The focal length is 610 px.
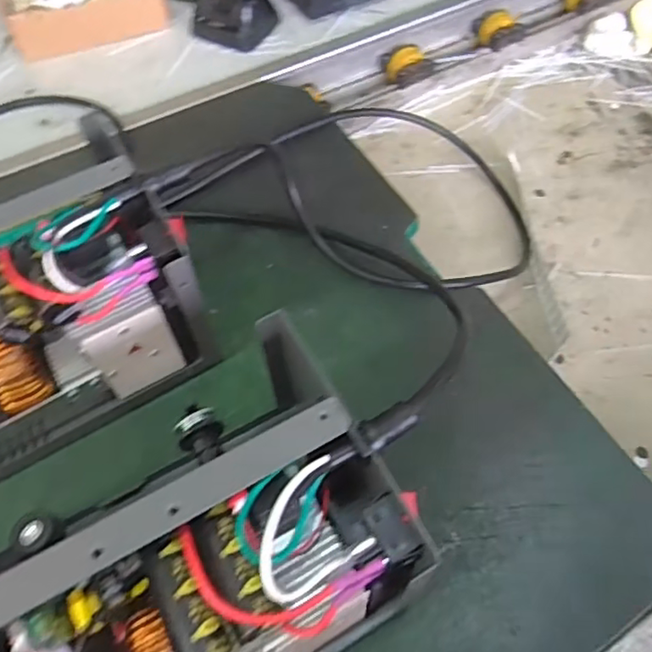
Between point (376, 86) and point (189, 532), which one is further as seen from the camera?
point (376, 86)

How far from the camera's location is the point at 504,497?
42.5 centimetres

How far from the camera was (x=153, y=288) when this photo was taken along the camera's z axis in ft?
1.327

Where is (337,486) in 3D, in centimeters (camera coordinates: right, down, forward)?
(0.7, 8.4, 32.6)

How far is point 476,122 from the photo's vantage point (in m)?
0.742

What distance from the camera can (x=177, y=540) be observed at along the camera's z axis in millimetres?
293

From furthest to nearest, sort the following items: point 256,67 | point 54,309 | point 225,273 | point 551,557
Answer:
point 256,67
point 225,273
point 551,557
point 54,309

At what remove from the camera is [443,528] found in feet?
1.386

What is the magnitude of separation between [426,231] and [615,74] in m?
0.378

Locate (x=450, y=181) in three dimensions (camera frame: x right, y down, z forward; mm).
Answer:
(146, -170, 697)

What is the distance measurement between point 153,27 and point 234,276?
0.407 metres

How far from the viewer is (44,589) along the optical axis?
0.888 feet

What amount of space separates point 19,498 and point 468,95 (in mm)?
656

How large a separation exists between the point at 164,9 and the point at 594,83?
1.840 feet

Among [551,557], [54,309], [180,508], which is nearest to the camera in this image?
[180,508]

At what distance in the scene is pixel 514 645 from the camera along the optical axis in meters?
0.383

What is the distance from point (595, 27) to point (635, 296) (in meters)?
0.430

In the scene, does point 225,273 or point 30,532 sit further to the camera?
point 225,273

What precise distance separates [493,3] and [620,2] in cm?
19.9

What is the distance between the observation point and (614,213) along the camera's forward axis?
0.673 meters

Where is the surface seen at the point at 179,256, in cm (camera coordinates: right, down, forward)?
(-8.8, -4.2, 36.9)

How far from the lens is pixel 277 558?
282 millimetres

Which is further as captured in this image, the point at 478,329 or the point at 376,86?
the point at 376,86
